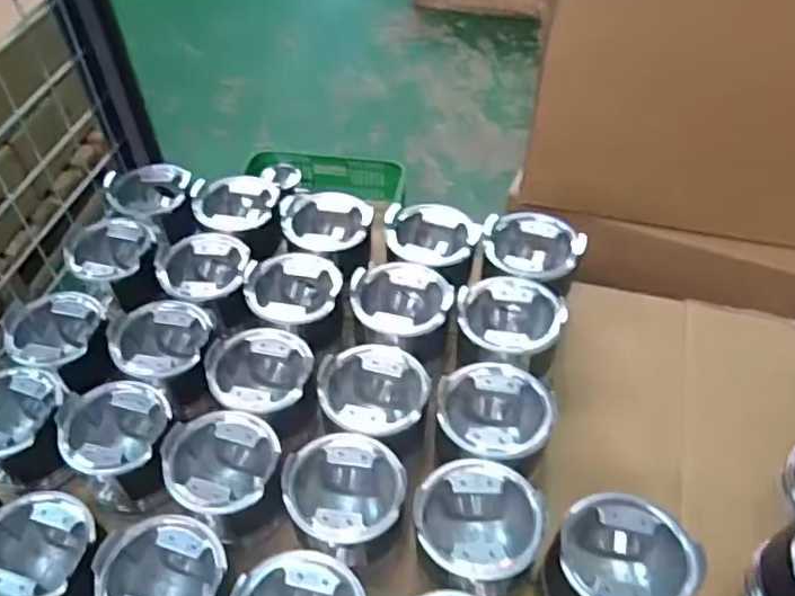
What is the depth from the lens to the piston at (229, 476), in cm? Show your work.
Opposite edges: (225, 410), (226, 543)
Real size across the line of sight ≈ 11.9 cm
Size in the image = √((226 − 225)² + (543 − 410)²) = 133 px
Focal length ≈ 640 px
Depth = focal length × real size ÷ size in the image = 640 × 11.9 ÷ 133 = 57.3 cm
